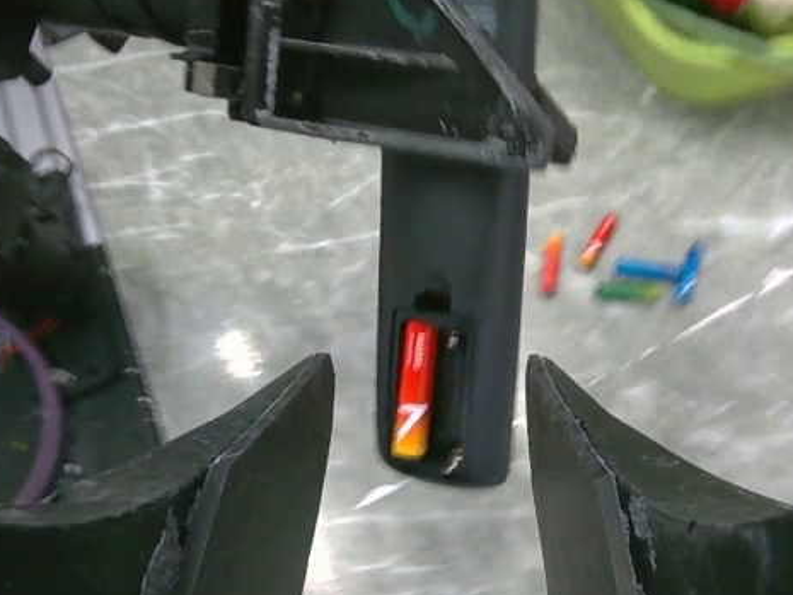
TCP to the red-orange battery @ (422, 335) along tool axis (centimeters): 3.9
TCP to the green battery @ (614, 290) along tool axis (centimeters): 20.9
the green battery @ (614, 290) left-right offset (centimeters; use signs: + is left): -11.4
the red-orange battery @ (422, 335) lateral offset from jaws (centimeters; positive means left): 0.4
